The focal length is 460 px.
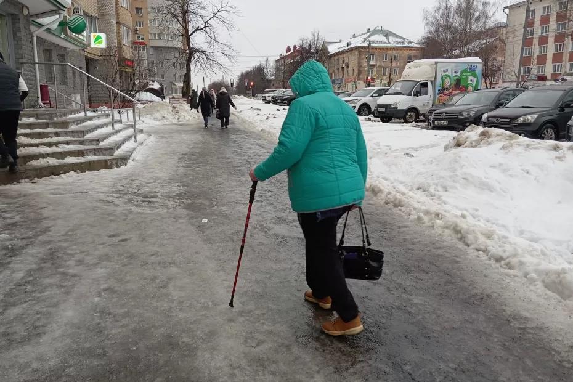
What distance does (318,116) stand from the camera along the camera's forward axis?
2.82 metres

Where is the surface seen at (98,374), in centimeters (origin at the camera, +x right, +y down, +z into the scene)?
(-106, 104, 260)

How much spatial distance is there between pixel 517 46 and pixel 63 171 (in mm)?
70607

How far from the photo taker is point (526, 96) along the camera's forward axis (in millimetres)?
13344

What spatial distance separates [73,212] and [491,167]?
6142mm

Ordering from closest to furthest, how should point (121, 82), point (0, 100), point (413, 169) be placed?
point (0, 100), point (413, 169), point (121, 82)

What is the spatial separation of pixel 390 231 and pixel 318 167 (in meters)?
2.79

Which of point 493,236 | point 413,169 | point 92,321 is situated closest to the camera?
point 92,321

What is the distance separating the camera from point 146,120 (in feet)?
74.7

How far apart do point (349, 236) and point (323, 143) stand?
2556 mm

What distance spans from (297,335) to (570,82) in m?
15.0

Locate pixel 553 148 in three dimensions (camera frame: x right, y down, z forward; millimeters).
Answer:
(4284, -687, 7355)

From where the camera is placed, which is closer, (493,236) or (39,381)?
(39,381)

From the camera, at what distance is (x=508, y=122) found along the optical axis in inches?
480

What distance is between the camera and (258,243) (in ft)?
16.2

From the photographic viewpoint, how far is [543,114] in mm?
11891

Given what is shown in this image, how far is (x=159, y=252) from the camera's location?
4582mm

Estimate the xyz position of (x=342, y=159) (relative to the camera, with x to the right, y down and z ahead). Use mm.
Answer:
(359, -198, 2924)

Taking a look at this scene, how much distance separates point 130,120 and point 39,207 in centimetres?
1455

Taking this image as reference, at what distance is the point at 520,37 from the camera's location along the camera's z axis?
2542 inches

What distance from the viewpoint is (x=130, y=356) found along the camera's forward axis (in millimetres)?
2783

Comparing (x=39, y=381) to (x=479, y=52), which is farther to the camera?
(x=479, y=52)

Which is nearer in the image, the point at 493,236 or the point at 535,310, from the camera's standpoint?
the point at 535,310
